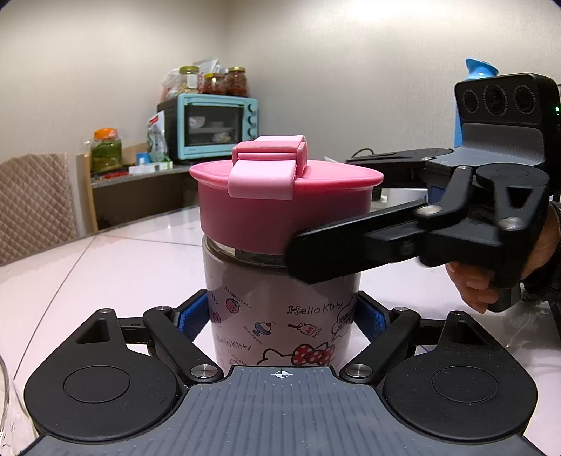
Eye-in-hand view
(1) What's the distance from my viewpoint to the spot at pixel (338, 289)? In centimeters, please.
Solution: 10.5 centimeters.
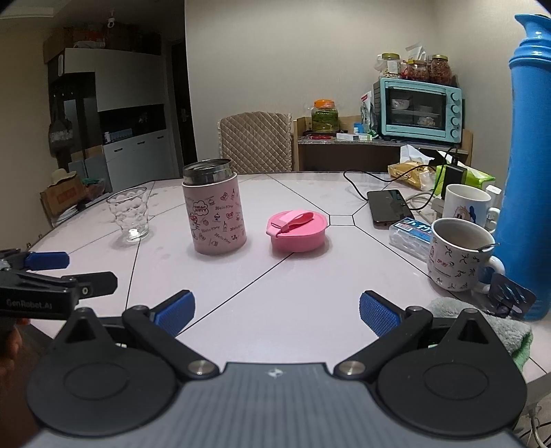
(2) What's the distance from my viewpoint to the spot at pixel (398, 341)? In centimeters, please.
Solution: 6.6 centimeters.
